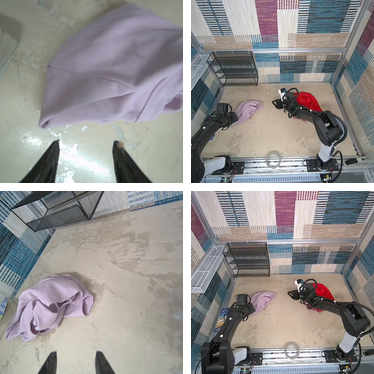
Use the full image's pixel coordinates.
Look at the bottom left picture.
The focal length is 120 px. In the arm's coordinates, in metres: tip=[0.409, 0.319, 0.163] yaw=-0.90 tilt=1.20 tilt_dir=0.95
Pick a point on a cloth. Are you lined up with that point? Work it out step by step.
Cloth: pixel (50, 305)
Going straight down, the gripper lands at: (127, 373)
Error right in the image ≈ -0.128 m
Error up in the image ≈ 0.130 m
Image right, in the arm's axes = (cos(yaw), sin(yaw)) = (cos(-0.90), sin(-0.90)) = (0.622, -0.783)
Image up, in the arm's axes = (-sin(yaw), cos(yaw)) = (0.783, 0.622)
Move = error right × image right + error up × image up = -0.128 × (0.622, -0.783) + 0.130 × (0.783, 0.622) = (0.022, 0.181) m
Goal = tip + move = (0.409, 0.319) + (0.022, 0.181) = (0.431, 0.500) m
Distance to move = √(0.022² + 0.181²) = 0.182 m
Lined up (within 0.02 m)? 0.182 ≥ 0.02, so no
